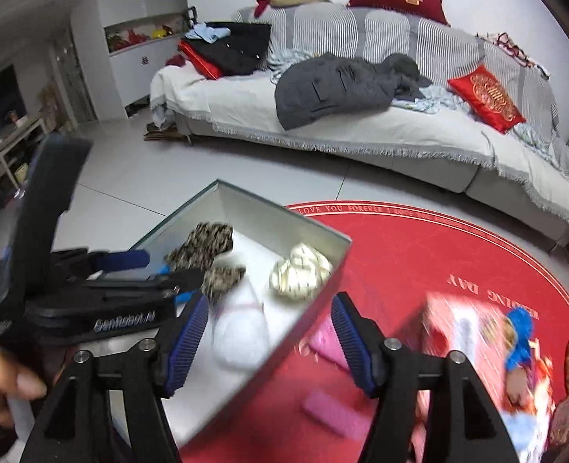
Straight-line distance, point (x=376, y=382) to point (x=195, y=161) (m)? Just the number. 1.504
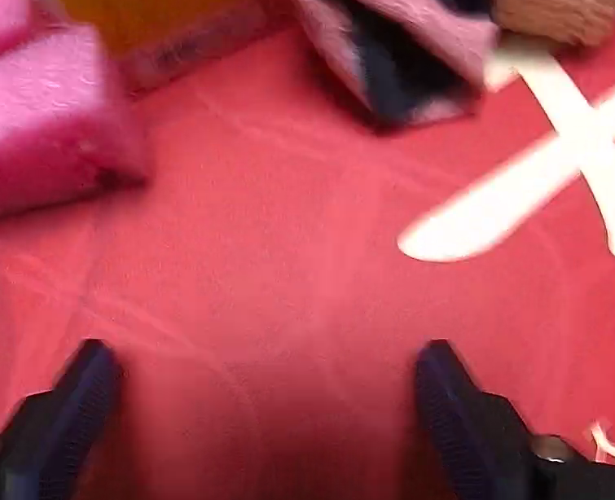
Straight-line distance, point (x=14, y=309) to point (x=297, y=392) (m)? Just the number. 0.082
